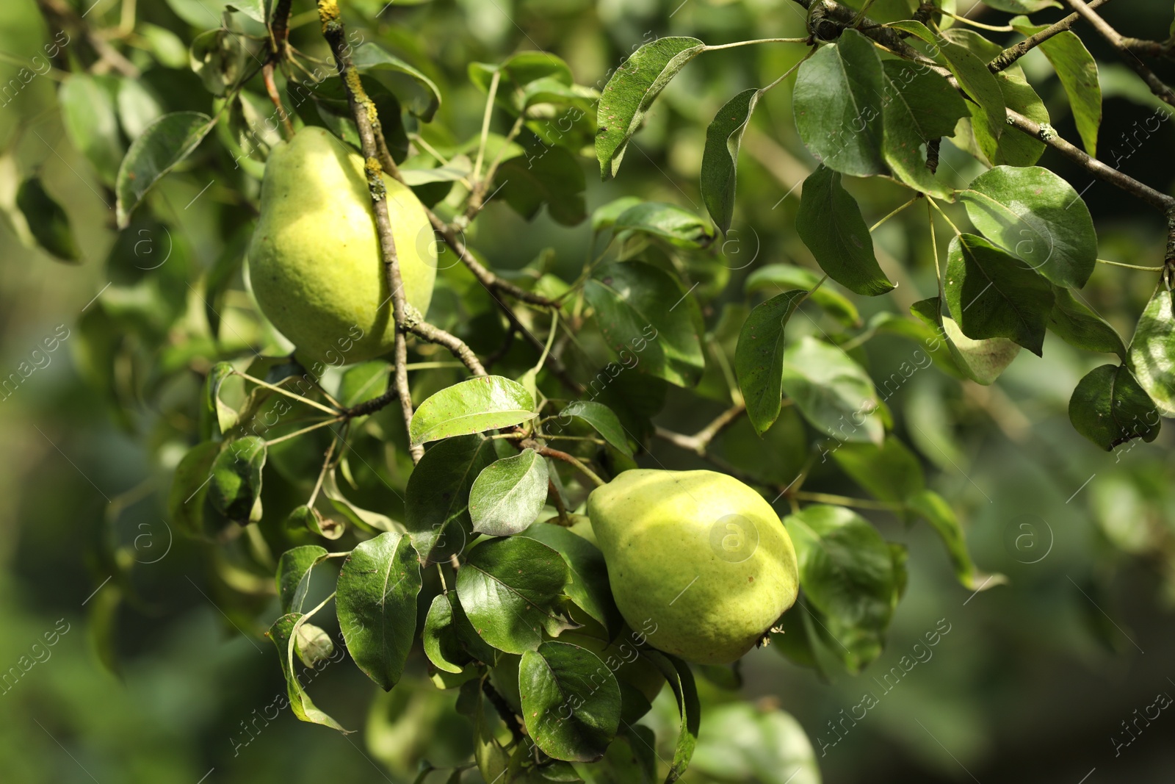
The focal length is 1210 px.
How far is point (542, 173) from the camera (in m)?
0.531
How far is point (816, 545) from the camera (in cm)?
49.2
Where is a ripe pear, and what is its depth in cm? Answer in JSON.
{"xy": [334, 252], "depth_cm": 41.9}
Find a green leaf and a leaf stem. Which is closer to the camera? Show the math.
Green leaf: at (845, 577), depth ≈ 48.9 cm
Leaf stem: at (756, 41), depth ≈ 37.8 cm
Depths: 37.8 < 48.9
Answer: leaf stem
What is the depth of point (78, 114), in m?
0.567
